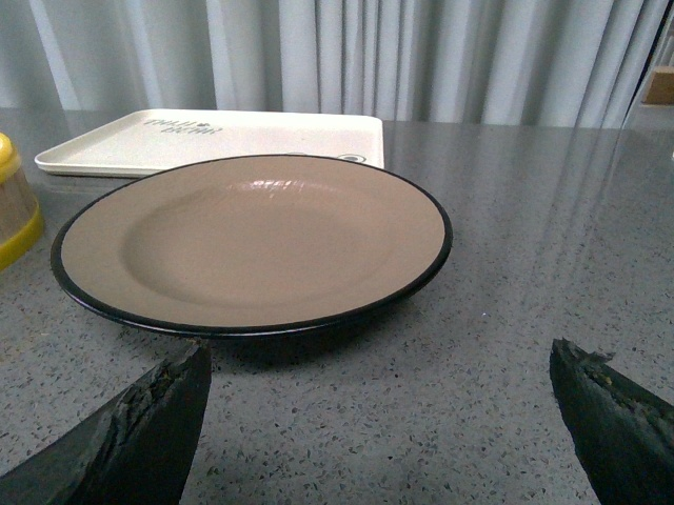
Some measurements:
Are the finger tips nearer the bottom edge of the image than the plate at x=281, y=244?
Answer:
yes
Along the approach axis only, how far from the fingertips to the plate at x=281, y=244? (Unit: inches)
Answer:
6.9 inches
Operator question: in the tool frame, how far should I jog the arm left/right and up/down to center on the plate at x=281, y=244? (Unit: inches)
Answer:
1.8 inches left; 2.6 inches down
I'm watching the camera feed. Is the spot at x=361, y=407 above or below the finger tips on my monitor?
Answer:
below
